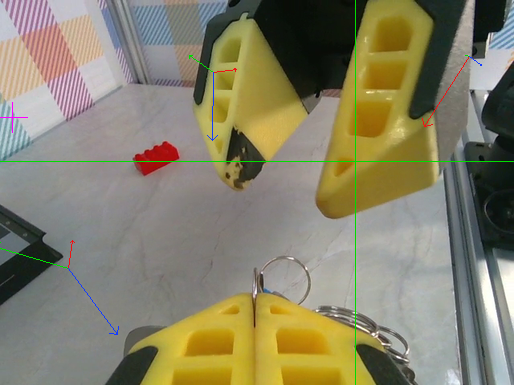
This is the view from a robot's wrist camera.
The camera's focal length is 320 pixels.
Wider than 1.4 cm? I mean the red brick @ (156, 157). Yes.
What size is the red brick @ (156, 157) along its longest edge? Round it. I'd put the red brick @ (156, 157) at 7 cm.
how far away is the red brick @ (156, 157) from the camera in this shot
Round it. About 49 cm.
